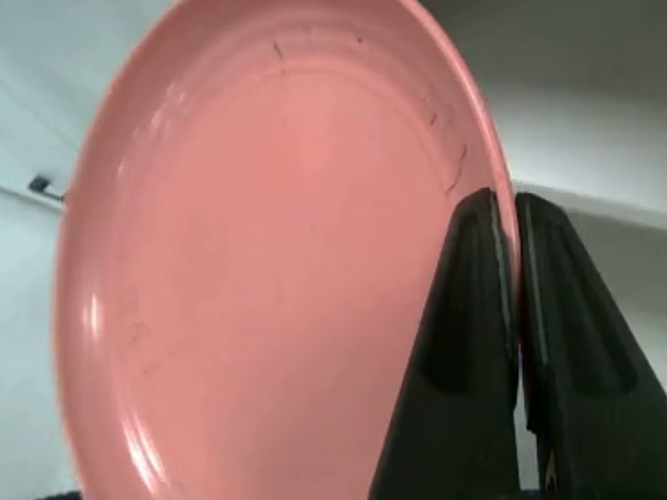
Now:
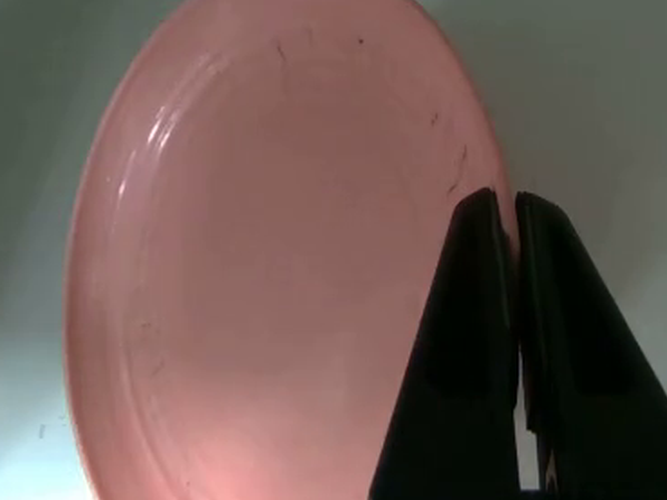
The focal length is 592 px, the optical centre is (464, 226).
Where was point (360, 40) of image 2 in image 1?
moved
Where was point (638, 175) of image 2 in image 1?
out of view
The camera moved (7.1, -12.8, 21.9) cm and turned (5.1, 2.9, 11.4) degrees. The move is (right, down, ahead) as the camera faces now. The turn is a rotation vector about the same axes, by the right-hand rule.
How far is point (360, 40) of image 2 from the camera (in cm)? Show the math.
In image 1: it moved, so can't triangulate
Depth ≈ 13.9 cm
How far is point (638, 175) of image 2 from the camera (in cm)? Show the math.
In image 1: out of view, so can't triangulate
Depth ≈ 19.1 cm
